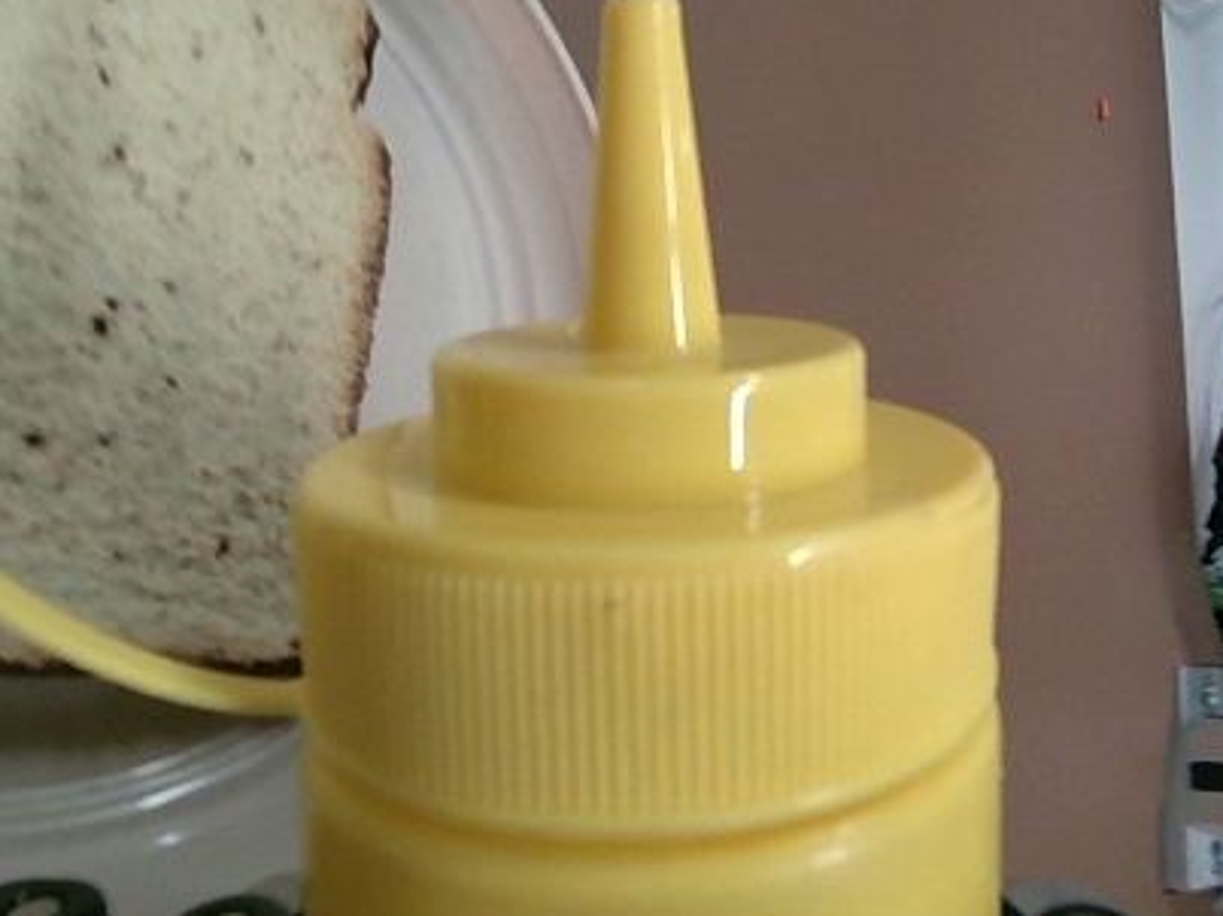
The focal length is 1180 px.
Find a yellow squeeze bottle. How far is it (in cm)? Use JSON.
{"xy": [647, 650], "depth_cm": 7.5}
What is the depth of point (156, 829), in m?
0.17
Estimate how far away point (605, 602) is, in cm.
7.4
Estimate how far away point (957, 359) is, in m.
0.37
